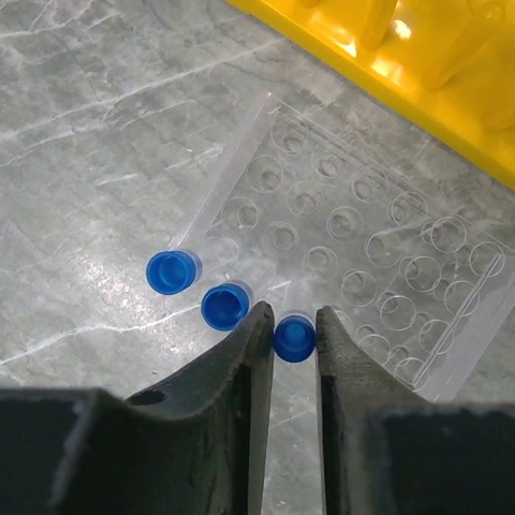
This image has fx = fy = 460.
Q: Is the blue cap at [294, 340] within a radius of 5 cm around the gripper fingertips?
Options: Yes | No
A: Yes
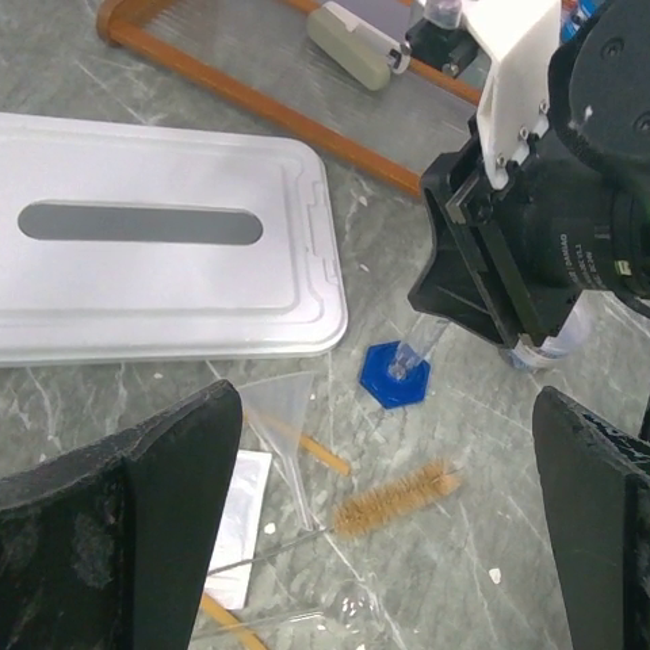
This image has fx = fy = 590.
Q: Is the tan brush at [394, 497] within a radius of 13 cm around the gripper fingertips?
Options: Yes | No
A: No
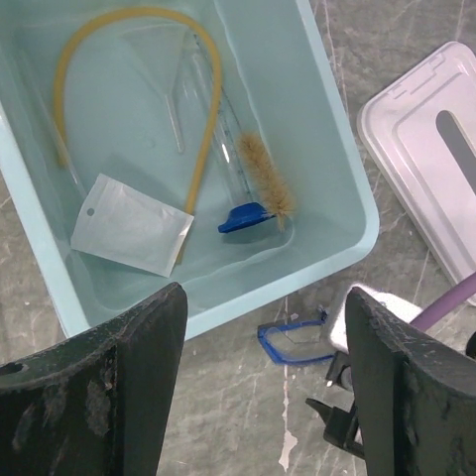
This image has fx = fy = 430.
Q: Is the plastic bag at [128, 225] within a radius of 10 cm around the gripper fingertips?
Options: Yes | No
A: No
